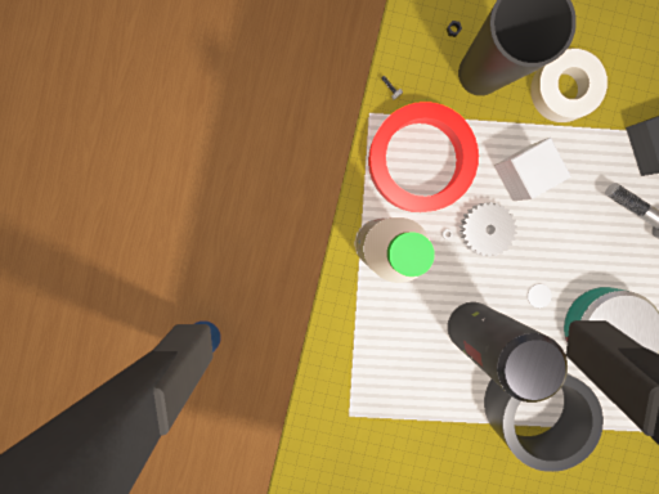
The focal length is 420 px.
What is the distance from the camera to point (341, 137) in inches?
42.86

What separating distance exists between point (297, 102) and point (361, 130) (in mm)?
708

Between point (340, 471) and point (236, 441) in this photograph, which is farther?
point (236, 441)

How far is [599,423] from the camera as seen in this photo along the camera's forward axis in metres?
0.402

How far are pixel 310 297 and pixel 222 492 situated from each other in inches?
22.90

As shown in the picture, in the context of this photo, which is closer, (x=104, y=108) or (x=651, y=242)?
(x=651, y=242)

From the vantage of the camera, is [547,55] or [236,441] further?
[236,441]

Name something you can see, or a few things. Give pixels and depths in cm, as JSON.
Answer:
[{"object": "bolt", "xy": [391, 88], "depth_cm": 42.1}, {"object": "gear", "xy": [497, 229], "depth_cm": 42.3}, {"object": "coin", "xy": [539, 296], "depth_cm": 44.1}, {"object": "can", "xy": [509, 351], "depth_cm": 31.0}, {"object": "bottle", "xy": [400, 252], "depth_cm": 27.9}, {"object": "cup", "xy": [521, 39], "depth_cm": 38.3}]

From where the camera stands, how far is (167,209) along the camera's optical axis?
1090mm

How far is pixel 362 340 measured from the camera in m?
0.442

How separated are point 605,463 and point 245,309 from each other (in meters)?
0.839

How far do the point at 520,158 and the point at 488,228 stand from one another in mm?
79

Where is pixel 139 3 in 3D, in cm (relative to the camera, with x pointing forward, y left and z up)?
(106.0, 47.9, 61.6)

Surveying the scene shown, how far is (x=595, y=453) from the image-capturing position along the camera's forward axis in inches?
17.88

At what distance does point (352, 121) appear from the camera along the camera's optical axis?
1087mm

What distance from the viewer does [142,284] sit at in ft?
3.609

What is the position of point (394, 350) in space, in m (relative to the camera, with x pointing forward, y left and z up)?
(0.443, -0.069, -0.109)

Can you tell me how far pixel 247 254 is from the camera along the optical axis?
1.101 metres
